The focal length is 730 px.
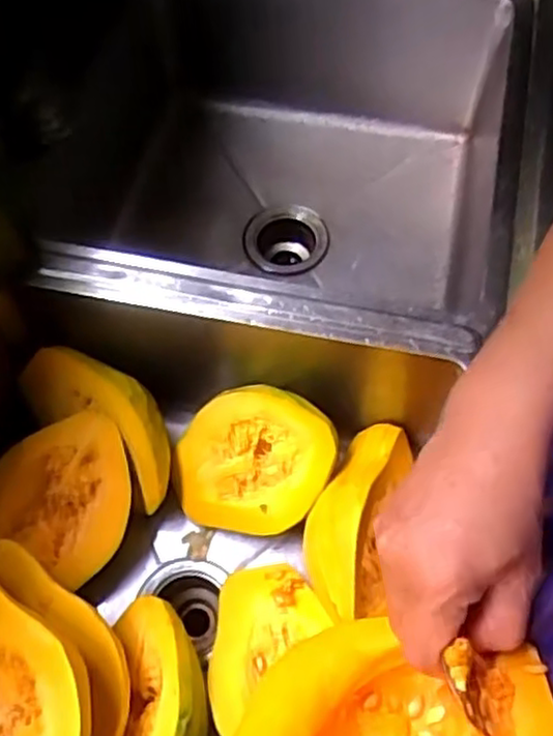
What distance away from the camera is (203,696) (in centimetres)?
63.7

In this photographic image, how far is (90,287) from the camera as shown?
70.2cm

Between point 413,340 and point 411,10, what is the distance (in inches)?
24.22

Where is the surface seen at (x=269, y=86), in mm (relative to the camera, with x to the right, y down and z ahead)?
(-10, -430, 1124)

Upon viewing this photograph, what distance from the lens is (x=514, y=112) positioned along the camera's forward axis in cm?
81.6

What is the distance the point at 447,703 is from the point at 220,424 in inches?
17.22

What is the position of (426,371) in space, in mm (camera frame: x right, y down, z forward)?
(139, 3, 676)

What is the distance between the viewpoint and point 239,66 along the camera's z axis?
1.065 m

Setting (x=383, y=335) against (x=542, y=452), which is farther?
(x=383, y=335)

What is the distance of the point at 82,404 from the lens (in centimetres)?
79.9

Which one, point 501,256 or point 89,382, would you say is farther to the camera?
point 89,382

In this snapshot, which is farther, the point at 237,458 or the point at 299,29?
the point at 299,29

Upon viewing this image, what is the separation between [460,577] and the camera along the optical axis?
1.071 ft

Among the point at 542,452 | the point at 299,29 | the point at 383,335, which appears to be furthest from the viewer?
the point at 299,29

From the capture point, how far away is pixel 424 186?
1.115 metres

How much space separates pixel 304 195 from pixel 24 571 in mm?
712

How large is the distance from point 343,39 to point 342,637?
91.9 cm

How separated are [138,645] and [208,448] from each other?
211 millimetres

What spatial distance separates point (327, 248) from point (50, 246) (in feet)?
1.413

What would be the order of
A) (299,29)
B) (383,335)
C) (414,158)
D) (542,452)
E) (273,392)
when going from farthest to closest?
(414,158) > (299,29) > (273,392) > (383,335) > (542,452)

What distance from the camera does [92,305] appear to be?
707 mm

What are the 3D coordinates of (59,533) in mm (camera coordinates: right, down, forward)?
(-230, 176, 777)

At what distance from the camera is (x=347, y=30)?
1.048m
